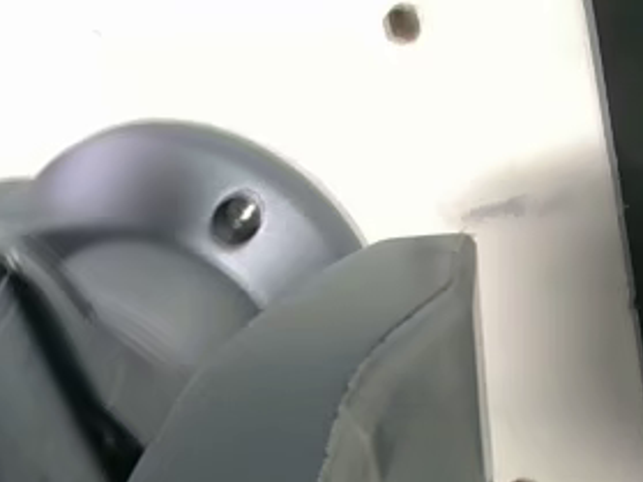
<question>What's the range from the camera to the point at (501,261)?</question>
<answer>22.2 centimetres</answer>
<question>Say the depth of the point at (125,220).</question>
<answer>22.8 centimetres</answer>
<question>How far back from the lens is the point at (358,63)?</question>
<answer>21.3 centimetres</answer>
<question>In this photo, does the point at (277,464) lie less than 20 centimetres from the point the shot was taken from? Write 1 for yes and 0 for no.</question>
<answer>1</answer>
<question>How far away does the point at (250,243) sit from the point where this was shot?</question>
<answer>22.6 centimetres</answer>
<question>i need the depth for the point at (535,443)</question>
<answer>24.2 centimetres</answer>
